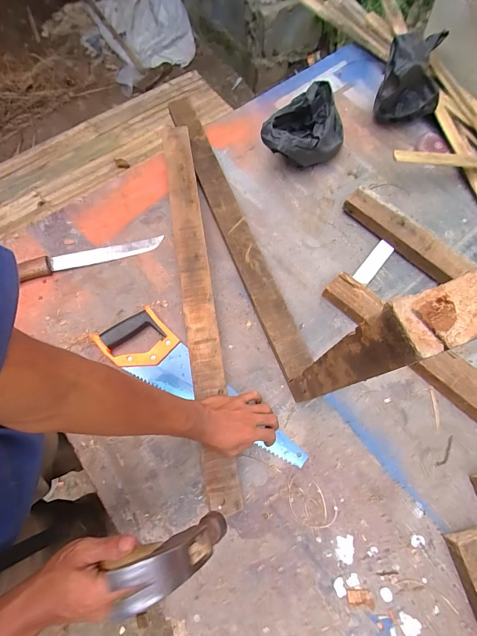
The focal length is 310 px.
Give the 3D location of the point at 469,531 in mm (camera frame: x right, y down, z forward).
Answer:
(359, 332, 482)

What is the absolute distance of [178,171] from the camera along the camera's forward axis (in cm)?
67.3

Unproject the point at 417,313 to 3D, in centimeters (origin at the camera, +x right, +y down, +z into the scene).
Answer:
(9.5, -0.2, 16.4)

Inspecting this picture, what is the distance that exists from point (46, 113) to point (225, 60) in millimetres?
1171

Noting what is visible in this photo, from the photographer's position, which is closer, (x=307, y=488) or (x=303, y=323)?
(x=307, y=488)

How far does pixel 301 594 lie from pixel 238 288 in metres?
0.518

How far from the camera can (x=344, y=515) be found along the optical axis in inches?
19.88

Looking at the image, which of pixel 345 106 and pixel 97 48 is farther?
pixel 97 48

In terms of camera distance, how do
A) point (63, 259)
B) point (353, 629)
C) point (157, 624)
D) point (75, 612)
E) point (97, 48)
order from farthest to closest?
point (97, 48) → point (157, 624) → point (63, 259) → point (353, 629) → point (75, 612)

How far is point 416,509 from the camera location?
0.507 meters

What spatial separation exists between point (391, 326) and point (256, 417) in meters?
0.360

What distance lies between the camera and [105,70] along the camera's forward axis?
191.6 centimetres

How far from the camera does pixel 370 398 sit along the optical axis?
57.1 centimetres

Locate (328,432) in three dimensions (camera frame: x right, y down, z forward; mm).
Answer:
(160, 202, 548)

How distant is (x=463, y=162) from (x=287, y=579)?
0.859 metres

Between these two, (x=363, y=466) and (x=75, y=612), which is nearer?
(x=75, y=612)

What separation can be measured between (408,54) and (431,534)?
3.042 feet

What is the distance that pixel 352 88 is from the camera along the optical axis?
83.9cm

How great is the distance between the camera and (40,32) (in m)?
1.969

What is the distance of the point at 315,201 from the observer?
0.719 metres

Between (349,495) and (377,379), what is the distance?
20.5 centimetres

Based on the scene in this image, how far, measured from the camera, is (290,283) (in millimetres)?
638

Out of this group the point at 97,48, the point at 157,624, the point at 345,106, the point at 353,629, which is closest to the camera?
the point at 353,629
